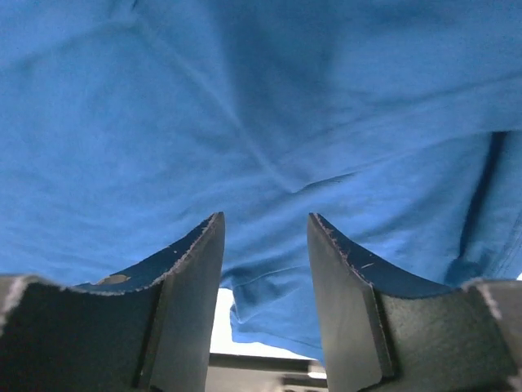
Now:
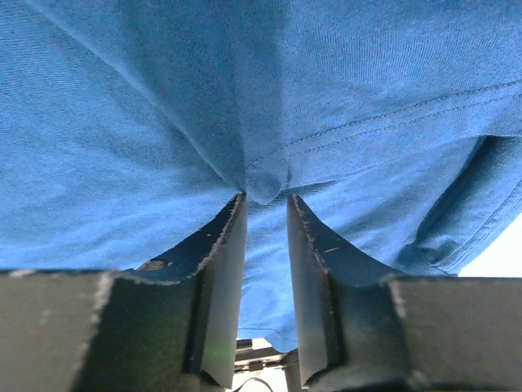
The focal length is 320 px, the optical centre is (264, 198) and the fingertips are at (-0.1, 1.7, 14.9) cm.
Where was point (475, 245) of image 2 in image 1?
[511, 253]
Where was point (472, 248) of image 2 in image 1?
[509, 257]
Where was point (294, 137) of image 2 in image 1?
[314, 132]
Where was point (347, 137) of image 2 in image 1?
[356, 132]
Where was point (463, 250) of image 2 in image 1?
[501, 259]
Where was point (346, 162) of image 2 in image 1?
[359, 154]
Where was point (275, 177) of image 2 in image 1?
[302, 167]
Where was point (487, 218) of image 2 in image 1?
[514, 220]
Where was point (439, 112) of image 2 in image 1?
[431, 110]
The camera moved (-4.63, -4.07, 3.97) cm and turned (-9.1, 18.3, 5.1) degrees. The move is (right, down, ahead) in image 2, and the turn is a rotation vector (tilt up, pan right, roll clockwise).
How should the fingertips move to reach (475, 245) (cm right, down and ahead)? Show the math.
Same point in image 1: (511, 253)
Lens distortion: small
Without the rotation = (511, 253) rotated by (9.1, -18.3, -5.1) degrees = (376, 182)
Shift in x = 376 − 475 = -99 px
Pixels from centre = 376 − 264 = 112 px
Depth = (focal length × move right − pixels from centre × move ahead) / shift = (320 × (-4.63) − 112 × 3.97) / (-99) = (-1481.6 − 444.64) / (-99) = -1926.24 / (-99) = 19.5 cm
Right of the camera = (x − centre x) × depth / focal length = (475 − 264) × 19.5 / 320 = 12.9 cm
Down from the camera = (y − centre y) × depth / focal length = (245 − 198) × 19.5 / 320 = 2.9 cm
Offset = (right, down, depth) − fingertips = (12.9, 2.9, 19.5) − (-0.1, 1.7, 14.9) = (13.0, 1.2, 4.6) cm
Is that point where the fingertips would close? no
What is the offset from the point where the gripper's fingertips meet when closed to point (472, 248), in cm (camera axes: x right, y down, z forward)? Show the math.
Same point in image 1: (509, 257)
Lens distortion: small
Without the rotation = (509, 257) rotated by (9.1, -18.3, -5.1) degrees = (375, 186)
Shift in x = 375 − 472 = -97 px
Pixels from centre = 375 − 264 = 111 px
Depth = (focal length × move right − pixels from centre × move ahead) / shift = (320 × (-4.63) − 111 × 3.97) / (-97) = (-1481.6 − 440.67) / (-97) = -1922.27 / (-97) = 19.8 cm
Right of the camera ≈ 13.0 cm
Down from the camera ≈ 3.2 cm
Offset = (right, down, depth) − fingertips = (13.0, 3.2, 19.8) − (-0.1, 1.7, 14.9) = (13.1, 1.5, 4.9) cm
Is that point where the fingertips would close? no
